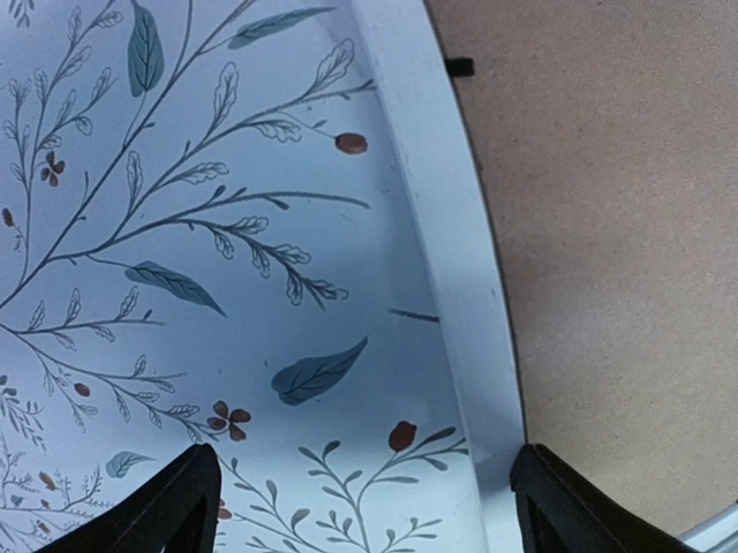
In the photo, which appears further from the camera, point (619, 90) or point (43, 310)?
point (43, 310)

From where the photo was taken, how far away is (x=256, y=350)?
10.8 centimetres

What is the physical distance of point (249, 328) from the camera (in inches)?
4.19

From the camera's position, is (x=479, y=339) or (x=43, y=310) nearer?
(x=479, y=339)

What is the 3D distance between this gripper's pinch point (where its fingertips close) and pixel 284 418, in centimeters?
3.1

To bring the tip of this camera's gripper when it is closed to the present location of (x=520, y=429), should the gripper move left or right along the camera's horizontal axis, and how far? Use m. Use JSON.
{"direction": "right", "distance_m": 0.041}

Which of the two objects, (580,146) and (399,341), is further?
(399,341)

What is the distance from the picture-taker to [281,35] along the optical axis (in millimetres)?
90

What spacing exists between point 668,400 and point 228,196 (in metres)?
0.15

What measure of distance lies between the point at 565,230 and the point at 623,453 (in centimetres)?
7.8

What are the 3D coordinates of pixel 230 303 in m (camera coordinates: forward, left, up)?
(0.105, 0.038, -0.009)

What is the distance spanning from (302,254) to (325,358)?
0.098 feet

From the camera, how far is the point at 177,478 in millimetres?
72

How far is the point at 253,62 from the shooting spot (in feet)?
0.30

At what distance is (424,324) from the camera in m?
0.10

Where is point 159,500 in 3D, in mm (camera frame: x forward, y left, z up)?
(64, 42, -47)

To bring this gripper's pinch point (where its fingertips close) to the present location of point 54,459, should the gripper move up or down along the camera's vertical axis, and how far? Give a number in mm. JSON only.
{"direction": "down", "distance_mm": 34}

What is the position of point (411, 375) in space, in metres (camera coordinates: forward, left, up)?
(0.106, -0.013, -0.029)

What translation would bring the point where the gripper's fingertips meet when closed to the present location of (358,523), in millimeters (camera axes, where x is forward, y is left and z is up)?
(25, 3, -37)

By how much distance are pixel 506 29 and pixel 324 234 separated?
7.0 cm

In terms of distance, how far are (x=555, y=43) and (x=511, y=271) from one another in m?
0.06

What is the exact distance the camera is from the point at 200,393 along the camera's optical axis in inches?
4.40

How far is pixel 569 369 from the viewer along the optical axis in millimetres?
95

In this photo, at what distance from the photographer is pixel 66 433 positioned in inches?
4.79

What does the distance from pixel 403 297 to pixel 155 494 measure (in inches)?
3.00
